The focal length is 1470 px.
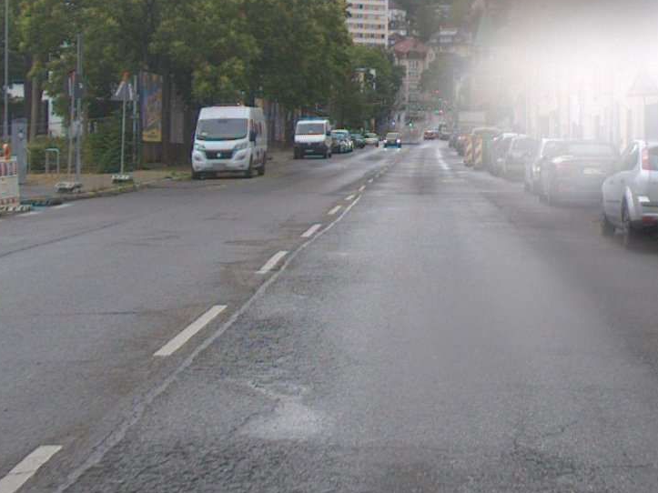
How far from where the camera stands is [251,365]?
9.94 metres

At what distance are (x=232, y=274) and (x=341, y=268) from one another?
4.62 ft

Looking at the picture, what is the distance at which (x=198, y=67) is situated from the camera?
5624 cm

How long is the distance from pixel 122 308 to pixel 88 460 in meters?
6.00

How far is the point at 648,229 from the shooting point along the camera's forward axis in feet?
66.6

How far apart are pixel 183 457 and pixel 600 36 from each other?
55927 millimetres

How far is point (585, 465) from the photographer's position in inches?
271

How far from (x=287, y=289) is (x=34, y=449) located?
7188mm

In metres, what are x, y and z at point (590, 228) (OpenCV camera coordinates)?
(4.15, -0.25, 23.19)

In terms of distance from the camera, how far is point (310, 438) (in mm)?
7609

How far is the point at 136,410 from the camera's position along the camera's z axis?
8.28 metres

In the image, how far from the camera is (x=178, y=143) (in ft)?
209

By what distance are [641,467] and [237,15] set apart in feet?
166

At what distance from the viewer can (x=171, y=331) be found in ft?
37.3

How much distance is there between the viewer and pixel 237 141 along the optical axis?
5138 cm

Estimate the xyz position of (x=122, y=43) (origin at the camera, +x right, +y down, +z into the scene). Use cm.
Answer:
(-897, -846, 6466)

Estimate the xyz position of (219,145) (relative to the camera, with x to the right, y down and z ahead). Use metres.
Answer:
(-3.78, -3.31, 51.32)
